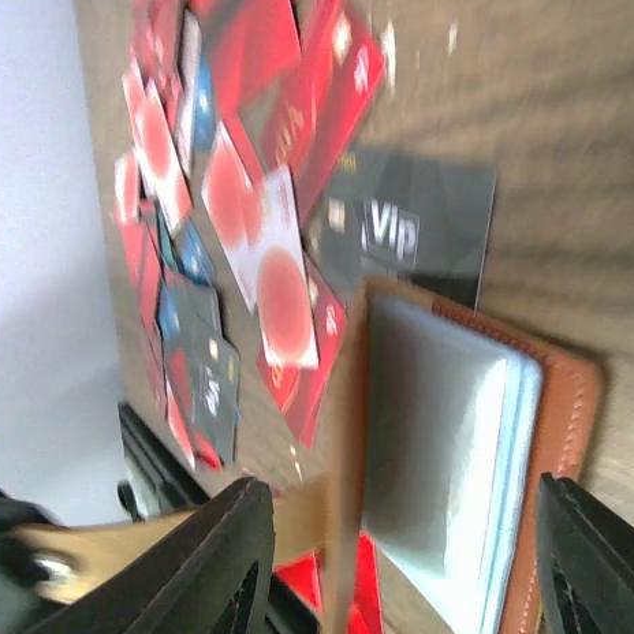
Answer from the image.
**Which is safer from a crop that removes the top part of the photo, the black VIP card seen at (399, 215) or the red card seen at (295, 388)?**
The red card

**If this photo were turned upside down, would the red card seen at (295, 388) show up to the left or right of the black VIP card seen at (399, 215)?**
Right

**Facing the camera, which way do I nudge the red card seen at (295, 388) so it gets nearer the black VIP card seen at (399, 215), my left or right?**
Left

